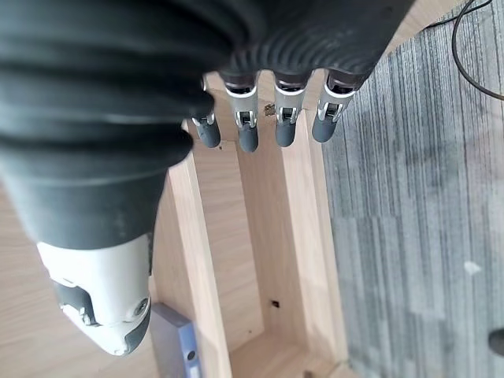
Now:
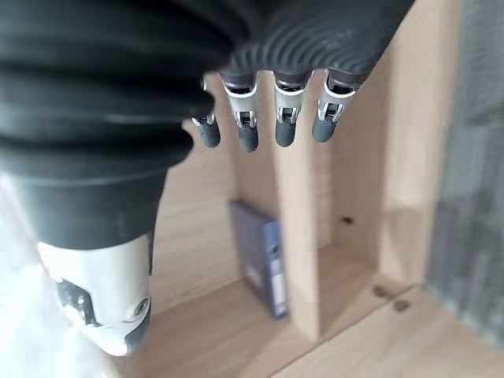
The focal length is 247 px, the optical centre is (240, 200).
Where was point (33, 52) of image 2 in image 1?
on the gripper
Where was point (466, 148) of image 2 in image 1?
[345, 232]
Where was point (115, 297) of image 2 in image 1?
on the gripper
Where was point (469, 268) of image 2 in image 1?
[378, 337]
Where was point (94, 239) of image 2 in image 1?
on the gripper
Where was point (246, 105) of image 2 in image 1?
on the gripper
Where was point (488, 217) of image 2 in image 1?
[376, 288]
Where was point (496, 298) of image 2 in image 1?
[406, 363]
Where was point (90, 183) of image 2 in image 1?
on the gripper
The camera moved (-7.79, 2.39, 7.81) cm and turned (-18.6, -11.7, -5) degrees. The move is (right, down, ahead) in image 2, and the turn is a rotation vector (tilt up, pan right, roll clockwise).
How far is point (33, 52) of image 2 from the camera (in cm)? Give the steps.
Same point in image 1: it moves with the camera, so can't triangulate
Depth by eye ≈ 3.7 cm
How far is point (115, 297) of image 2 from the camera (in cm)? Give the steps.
Same point in image 1: it moves with the camera, so can't triangulate
Depth by eye ≈ 6.5 cm
